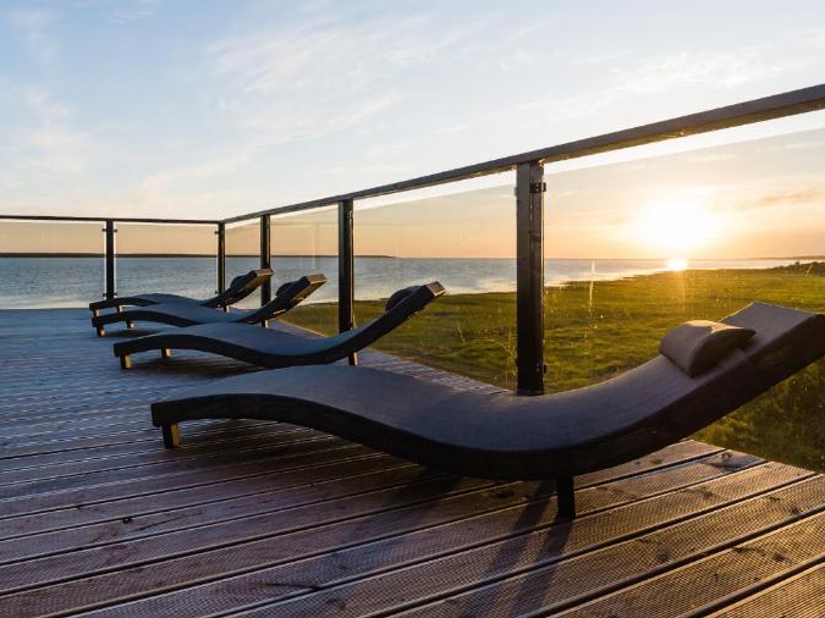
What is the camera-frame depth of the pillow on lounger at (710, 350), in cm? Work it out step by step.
Edge pixels: (684, 373), (752, 329)
Real size across the view ~ 22.7 cm
Apparent size = sqrt((752 - 684)**2 + (373 - 329)**2) = 81 px
Focal length ~ 590 px
Depth = focal length * real size / apparent size = 590 * 22.7 / 81 = 165.3 cm
